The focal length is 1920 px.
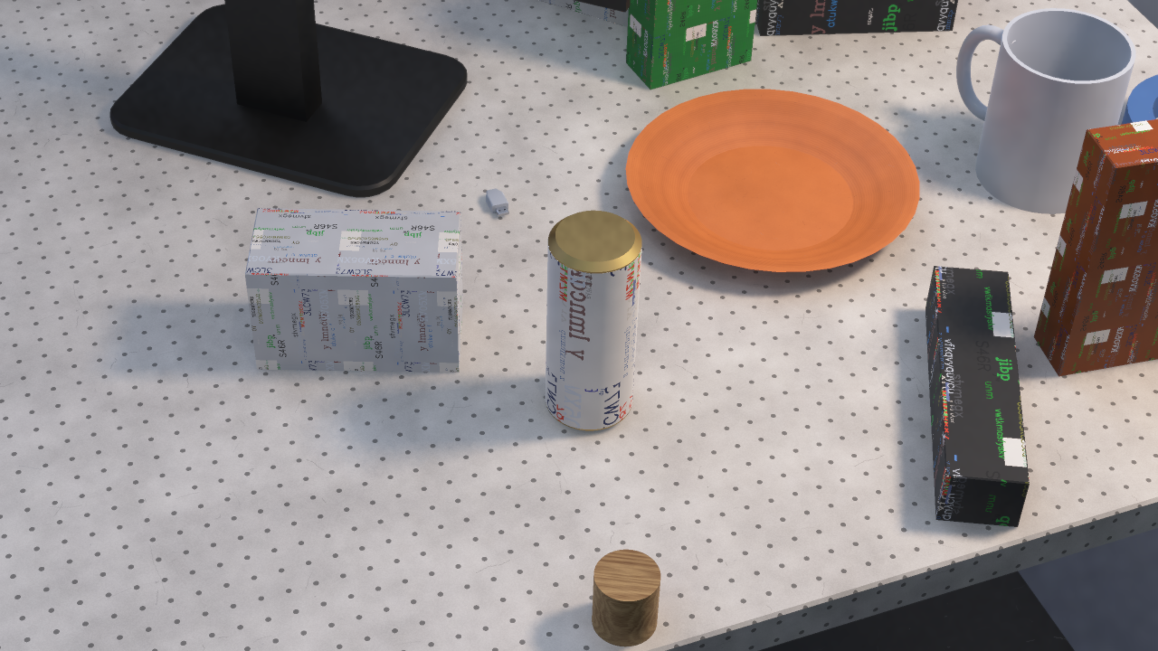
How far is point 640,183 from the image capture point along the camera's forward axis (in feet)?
4.25

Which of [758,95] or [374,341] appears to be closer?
[374,341]

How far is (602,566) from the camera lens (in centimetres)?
102.3

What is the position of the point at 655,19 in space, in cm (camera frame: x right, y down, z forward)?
(5.4, -21.8, 136.4)

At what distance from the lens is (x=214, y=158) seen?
132.9cm

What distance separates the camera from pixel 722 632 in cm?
104.3

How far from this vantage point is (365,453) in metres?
1.13

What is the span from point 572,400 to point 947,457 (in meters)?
0.22

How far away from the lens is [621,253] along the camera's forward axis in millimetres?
1065

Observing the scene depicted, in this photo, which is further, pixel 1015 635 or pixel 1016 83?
pixel 1015 635

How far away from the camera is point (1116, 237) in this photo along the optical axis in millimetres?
1121

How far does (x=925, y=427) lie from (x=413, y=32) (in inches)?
20.84

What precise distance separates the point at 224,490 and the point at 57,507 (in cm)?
9.5

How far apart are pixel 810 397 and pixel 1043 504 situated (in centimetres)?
15.4

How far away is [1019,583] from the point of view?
2285 millimetres

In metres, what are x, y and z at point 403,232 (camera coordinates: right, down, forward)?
(-0.106, -0.056, 1.158)

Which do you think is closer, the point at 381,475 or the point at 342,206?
the point at 381,475
